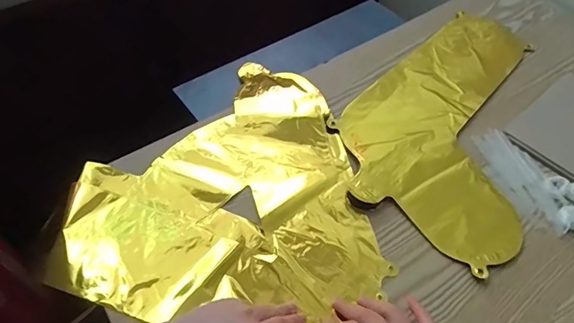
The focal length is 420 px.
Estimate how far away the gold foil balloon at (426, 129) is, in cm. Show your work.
Opposite edges: (474, 15), (474, 276)
Actual size ~ 34.2 cm
Apparent size = 276 - 15 = 261 px
Distance = focal length * actual size / apparent size = 420 * 34.2 / 261 = 55.0 cm
